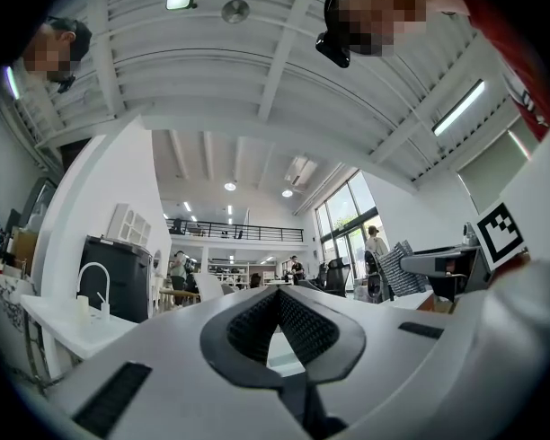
A string stretched from the spot at (x=350, y=101) to the spot at (x=390, y=255) would measure 187 centimetres.
The spot at (x=397, y=190) is at a depth of 284 centimetres.
The picture puts the spot at (x=360, y=193) at a depth of 434 centimetres.
From the viewpoint of this photo, the spot at (x=390, y=255) is 19 centimetres away.
From the lens, the spot at (x=178, y=147) is about 420 centimetres away.
The spot at (x=277, y=124) lies at roughly 131 centimetres from the camera.
The spot at (x=277, y=124) lies at a distance from the spot at (x=397, y=190) of about 361 centimetres.
Looking through the camera, the spot at (x=350, y=101) is about 116 centimetres away.
